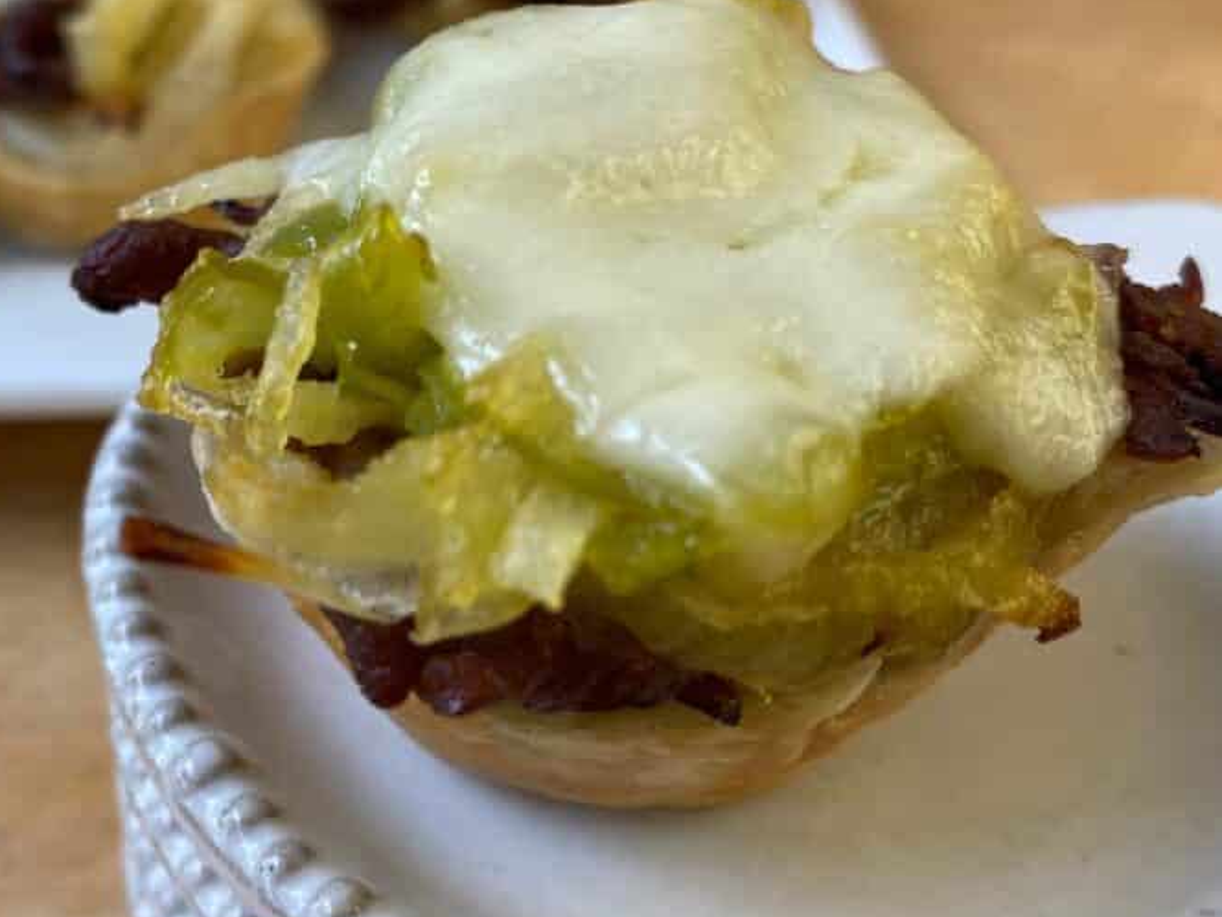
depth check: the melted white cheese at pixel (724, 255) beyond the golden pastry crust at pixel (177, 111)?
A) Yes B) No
B) No
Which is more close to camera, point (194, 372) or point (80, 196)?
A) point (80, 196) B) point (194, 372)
B) point (194, 372)
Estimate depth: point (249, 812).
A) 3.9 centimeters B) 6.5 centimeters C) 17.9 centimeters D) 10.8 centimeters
C) 17.9 centimeters
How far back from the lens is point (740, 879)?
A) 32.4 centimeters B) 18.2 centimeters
B) 18.2 centimeters
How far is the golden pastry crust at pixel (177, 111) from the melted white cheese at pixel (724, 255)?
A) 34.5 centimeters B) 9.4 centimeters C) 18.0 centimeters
B) 9.4 centimeters
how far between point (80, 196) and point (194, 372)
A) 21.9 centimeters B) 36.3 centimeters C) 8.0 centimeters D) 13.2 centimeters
C) 8.0 centimeters
